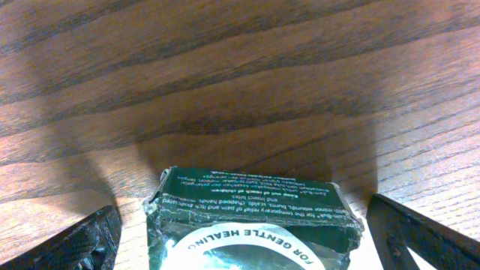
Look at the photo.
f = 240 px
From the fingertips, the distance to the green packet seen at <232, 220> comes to 3.0 cm.
